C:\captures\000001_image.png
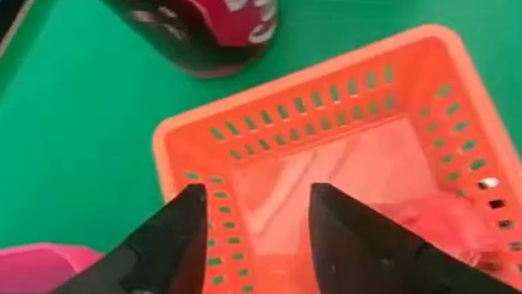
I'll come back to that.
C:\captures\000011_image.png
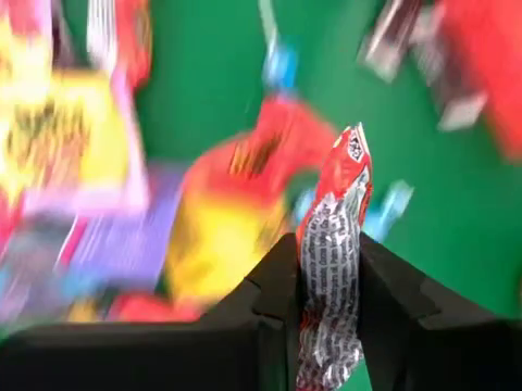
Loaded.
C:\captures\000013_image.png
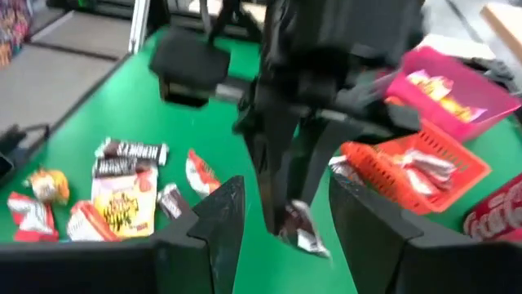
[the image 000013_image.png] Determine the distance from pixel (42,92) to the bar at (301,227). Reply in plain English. Pixel (42,92) and the bar at (301,227) sit about 71.2 inches from each other.
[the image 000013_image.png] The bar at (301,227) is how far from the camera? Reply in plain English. From where the picture was taken, the bar at (301,227) is about 6.1 inches away.
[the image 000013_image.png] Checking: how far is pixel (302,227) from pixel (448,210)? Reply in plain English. The vector from pixel (302,227) to pixel (448,210) has a length of 11.4 inches.
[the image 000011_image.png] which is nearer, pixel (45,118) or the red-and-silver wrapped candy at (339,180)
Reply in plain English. Comparing pixel (45,118) and the red-and-silver wrapped candy at (339,180), the smaller distance from the camera belongs to the red-and-silver wrapped candy at (339,180).
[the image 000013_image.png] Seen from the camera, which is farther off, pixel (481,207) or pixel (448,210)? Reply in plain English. Seen from the camera, of pixel (481,207) and pixel (448,210) the further one is pixel (448,210).
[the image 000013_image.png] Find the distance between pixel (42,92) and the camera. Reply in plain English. The z-distance from the camera to pixel (42,92) is 56.9 inches.
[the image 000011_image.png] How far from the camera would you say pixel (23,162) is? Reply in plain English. Measured from the camera, pixel (23,162) is 6.9 inches away.
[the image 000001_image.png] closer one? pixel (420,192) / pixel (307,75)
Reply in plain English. Between pixel (420,192) and pixel (307,75), the one that comes first in depth is pixel (307,75).
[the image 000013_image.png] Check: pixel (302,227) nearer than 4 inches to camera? No
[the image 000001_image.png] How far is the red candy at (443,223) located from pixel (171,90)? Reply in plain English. Pixel (171,90) lies at a distance from the red candy at (443,223) of about 5.7 inches.
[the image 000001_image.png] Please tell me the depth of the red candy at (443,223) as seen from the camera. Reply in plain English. The red candy at (443,223) has a depth from the camera of 6.5 inches.
